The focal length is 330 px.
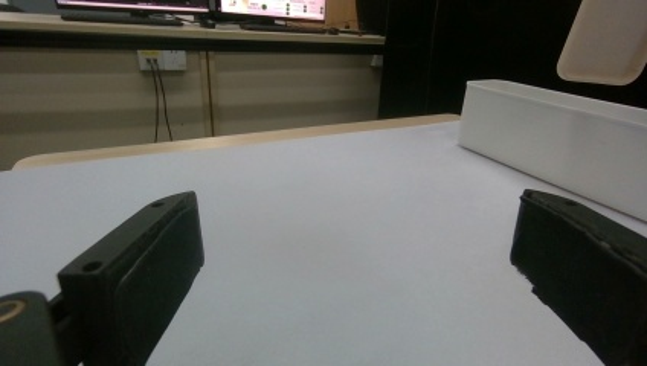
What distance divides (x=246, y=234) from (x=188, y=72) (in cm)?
127.0

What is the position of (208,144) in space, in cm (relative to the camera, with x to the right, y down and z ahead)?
(-17.4, -5.9, 49.8)

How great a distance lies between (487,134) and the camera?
0.461 m

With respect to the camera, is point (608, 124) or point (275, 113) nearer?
point (608, 124)

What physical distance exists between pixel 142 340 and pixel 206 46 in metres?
1.138

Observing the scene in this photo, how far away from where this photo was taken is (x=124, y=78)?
1.224 m

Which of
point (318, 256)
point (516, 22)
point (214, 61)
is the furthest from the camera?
point (214, 61)

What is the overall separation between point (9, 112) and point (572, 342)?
5.082ft

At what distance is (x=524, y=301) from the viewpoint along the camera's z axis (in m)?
0.231

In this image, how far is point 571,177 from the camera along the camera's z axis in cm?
38.5

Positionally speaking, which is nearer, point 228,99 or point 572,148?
point 572,148

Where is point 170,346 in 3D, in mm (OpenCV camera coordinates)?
(-85, 90, 181)

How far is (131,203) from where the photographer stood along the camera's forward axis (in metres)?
0.299

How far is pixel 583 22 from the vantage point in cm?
32.5

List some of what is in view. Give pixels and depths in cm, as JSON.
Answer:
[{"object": "bin", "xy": [557, 138], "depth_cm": 38.6}, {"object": "raised lid", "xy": [606, 41], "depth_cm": 32.8}]

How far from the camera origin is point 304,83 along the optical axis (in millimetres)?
1654

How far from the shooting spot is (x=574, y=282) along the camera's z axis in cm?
7.3

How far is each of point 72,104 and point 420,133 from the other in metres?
1.255
